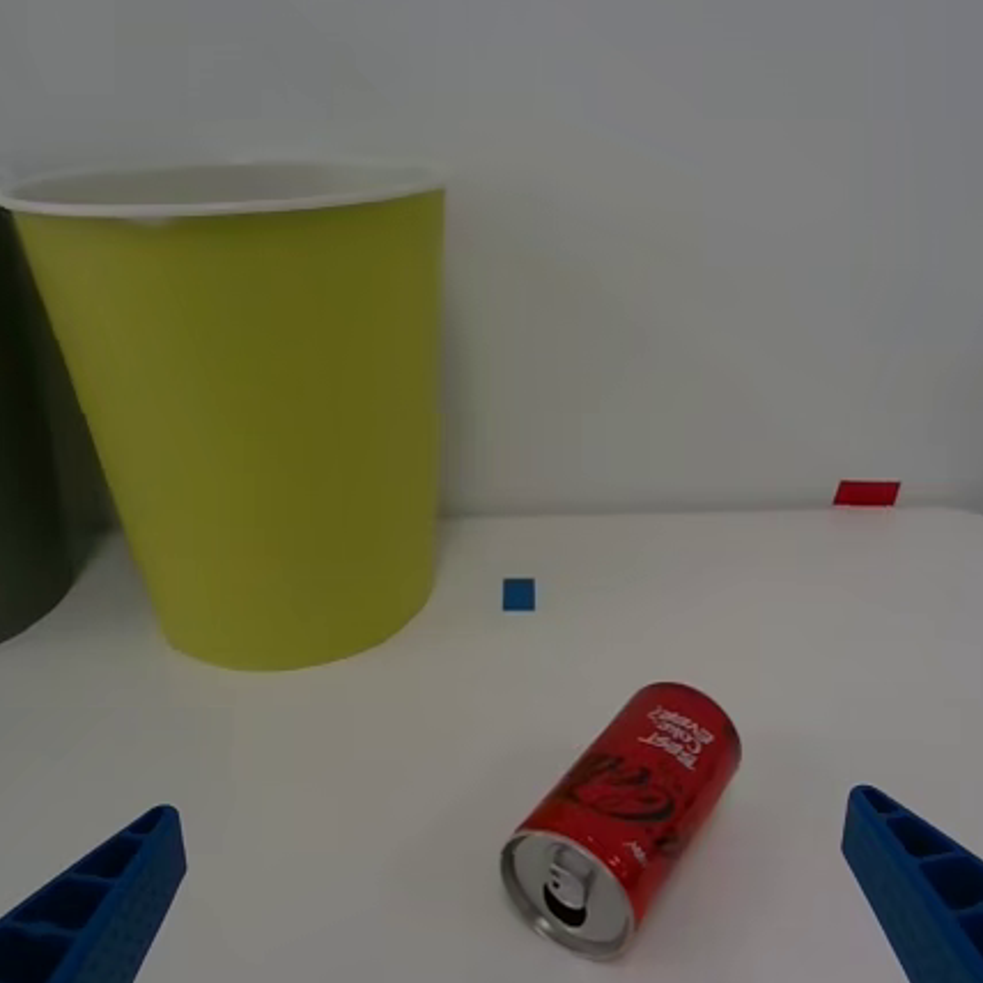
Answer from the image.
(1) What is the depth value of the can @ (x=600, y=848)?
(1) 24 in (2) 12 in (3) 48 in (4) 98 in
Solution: (2)
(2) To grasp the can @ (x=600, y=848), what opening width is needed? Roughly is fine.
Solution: 2 in.
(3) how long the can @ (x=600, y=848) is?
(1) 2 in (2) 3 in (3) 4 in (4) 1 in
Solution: (3)
